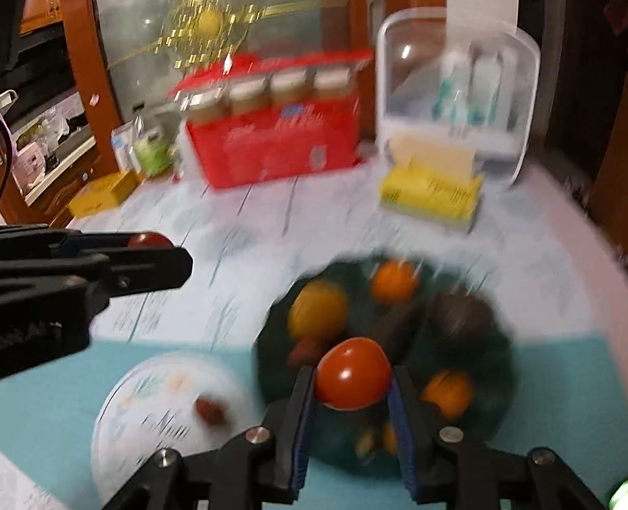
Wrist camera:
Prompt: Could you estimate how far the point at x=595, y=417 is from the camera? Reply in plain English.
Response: The point at x=595, y=417 sits about 0.176 m away.

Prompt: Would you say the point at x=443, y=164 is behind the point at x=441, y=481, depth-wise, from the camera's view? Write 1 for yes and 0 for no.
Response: 1

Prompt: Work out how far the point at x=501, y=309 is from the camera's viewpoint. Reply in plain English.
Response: Close to 0.293 m.

